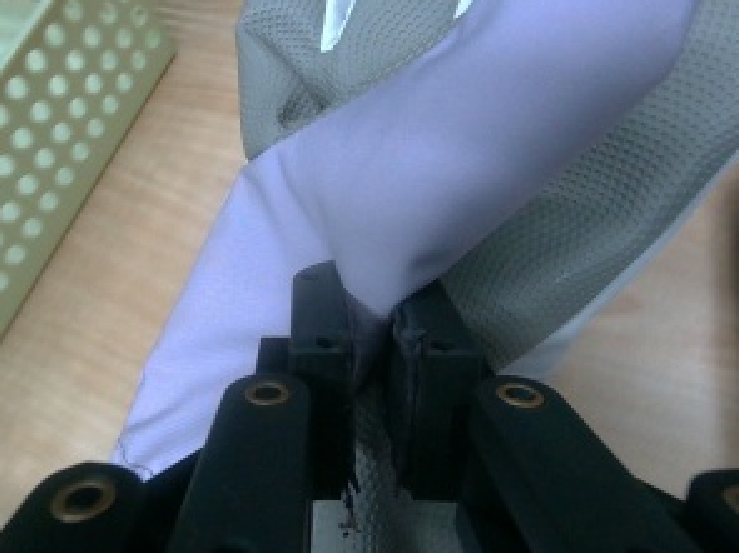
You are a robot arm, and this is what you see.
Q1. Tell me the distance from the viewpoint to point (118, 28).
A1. 25.5 cm

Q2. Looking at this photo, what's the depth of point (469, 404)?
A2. 7.6 cm

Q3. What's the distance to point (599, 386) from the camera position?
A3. 20.6 cm

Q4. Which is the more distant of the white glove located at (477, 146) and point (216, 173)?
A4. point (216, 173)

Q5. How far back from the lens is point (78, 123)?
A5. 25.0 cm

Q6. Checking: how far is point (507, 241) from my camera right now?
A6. 10.2 cm

